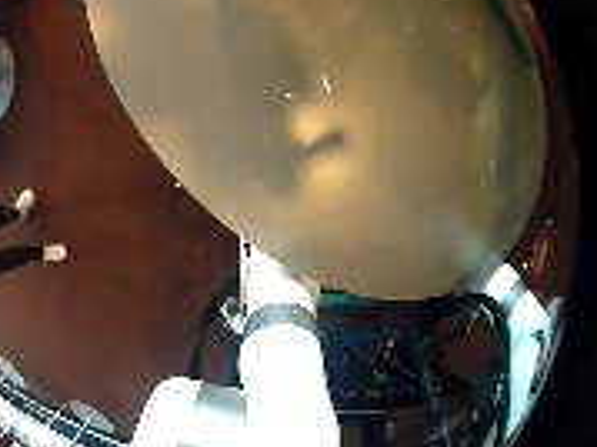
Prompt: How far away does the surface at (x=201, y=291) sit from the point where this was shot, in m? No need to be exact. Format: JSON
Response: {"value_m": 1.19}

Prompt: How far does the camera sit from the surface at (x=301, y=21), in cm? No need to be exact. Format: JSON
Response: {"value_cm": 25}

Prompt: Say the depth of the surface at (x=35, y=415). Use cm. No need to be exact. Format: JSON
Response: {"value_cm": 140}

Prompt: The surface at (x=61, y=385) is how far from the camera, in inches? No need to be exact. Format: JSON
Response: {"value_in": 56}

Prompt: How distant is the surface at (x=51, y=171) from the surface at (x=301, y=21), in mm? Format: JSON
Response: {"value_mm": 1372}

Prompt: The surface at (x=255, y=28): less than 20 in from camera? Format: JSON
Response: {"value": true}

